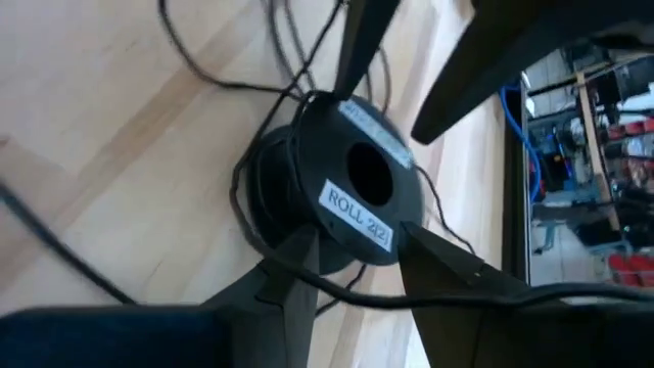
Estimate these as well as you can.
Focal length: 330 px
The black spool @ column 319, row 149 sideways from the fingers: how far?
1.3 centimeters to the left
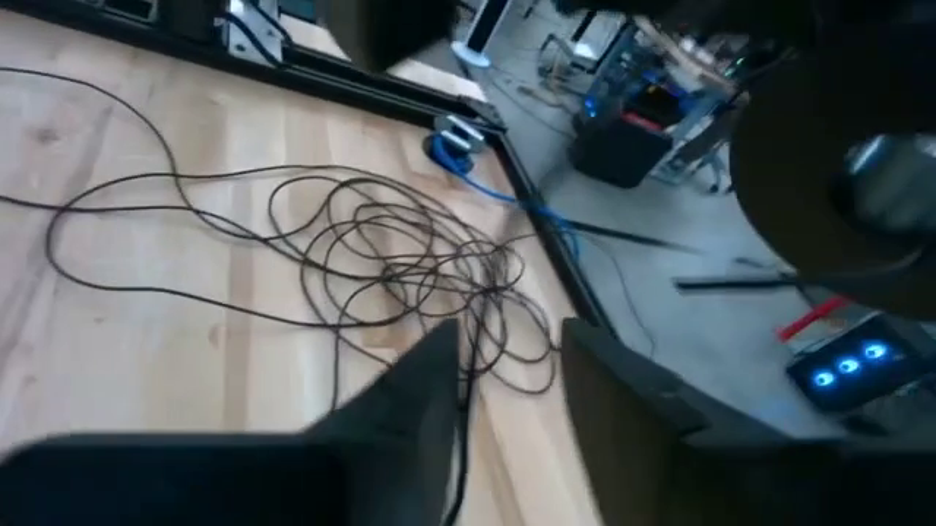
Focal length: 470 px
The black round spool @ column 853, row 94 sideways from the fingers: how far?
7.9 centimeters to the right
